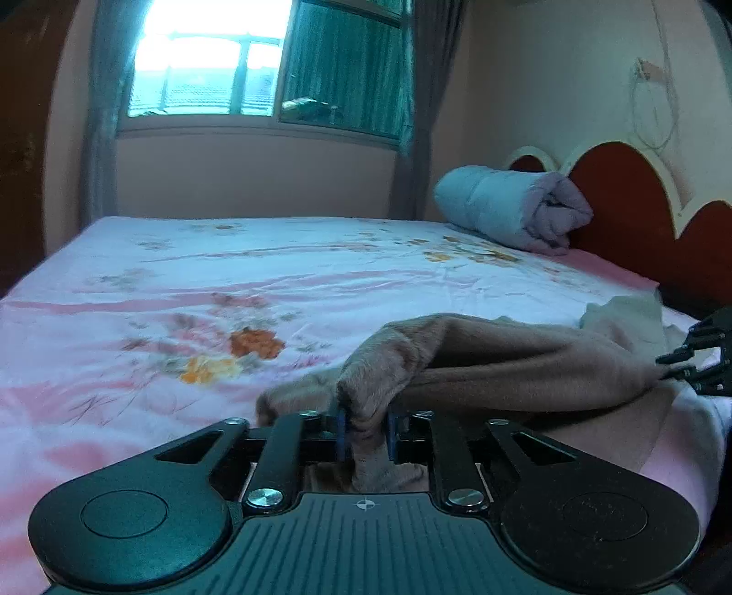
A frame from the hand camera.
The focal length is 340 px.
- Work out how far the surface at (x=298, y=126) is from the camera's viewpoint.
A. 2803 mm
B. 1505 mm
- B
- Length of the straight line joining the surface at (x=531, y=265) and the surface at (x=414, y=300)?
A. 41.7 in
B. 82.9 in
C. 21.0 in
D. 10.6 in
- C
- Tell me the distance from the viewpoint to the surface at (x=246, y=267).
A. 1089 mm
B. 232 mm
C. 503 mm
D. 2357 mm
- C
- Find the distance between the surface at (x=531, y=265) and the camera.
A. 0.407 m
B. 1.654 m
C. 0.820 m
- C
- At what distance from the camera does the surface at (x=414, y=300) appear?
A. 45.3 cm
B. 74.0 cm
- A
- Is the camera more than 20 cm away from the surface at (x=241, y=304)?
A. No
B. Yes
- B
